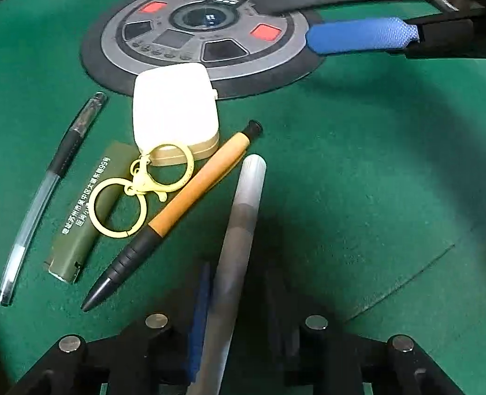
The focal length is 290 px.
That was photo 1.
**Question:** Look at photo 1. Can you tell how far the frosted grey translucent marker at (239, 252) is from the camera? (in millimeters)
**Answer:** 127

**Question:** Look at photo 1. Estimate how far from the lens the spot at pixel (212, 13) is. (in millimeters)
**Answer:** 231

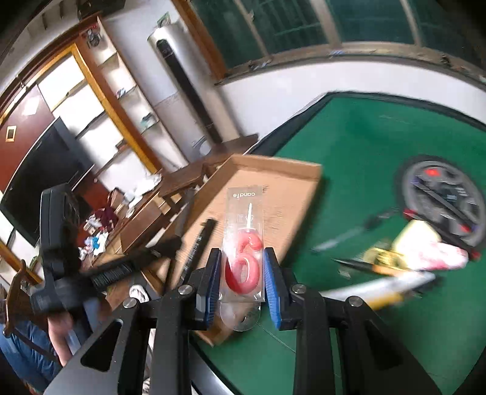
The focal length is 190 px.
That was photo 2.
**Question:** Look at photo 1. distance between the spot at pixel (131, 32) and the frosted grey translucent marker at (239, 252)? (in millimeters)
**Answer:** 216

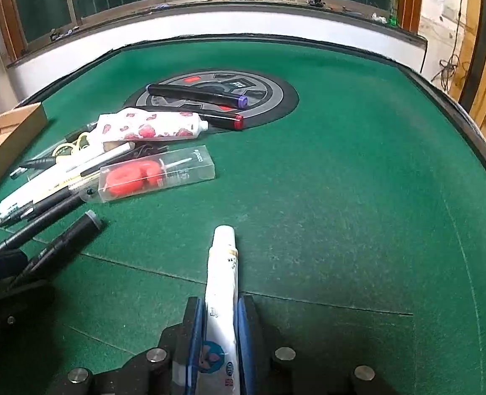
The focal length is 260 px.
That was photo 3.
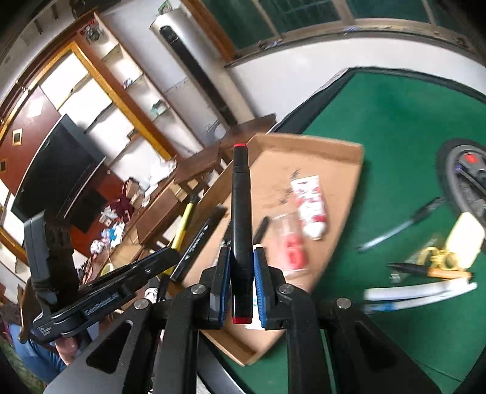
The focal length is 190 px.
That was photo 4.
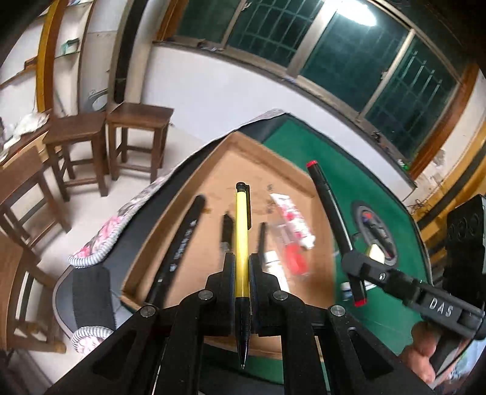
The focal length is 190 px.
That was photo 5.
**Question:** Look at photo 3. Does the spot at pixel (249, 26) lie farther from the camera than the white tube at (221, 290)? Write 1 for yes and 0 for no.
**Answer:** 1

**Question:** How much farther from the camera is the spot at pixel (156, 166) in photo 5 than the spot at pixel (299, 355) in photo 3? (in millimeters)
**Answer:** 966

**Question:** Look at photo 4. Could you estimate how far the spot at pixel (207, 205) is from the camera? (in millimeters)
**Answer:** 306

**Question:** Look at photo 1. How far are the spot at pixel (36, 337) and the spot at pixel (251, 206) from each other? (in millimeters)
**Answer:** 132

